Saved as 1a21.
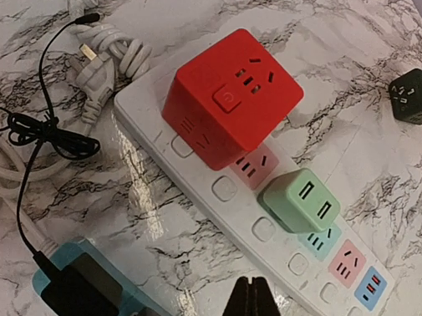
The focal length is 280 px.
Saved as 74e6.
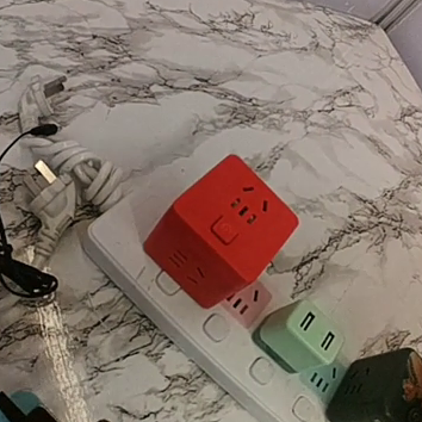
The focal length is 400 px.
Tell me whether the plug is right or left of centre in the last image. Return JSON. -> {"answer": "left"}
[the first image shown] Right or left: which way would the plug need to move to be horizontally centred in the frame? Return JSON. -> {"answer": "left"}
